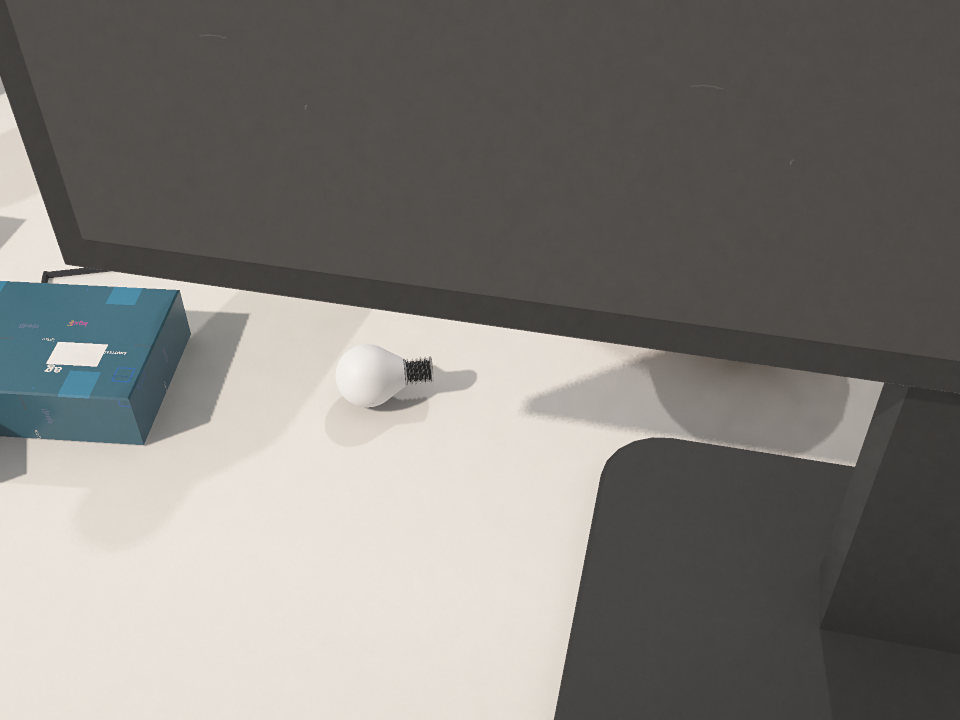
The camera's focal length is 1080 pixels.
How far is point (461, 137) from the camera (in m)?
0.26
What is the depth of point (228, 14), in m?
0.25
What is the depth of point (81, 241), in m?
0.31
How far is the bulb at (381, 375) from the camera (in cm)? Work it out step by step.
Real span: about 4.0 cm
Edges: (336, 375), (433, 375)
Span in pixels = 433 - 336 = 97 px
Distance from the camera = focal length * real span / span in pixels = 1080 * 4.0 / 97 = 44.5 cm
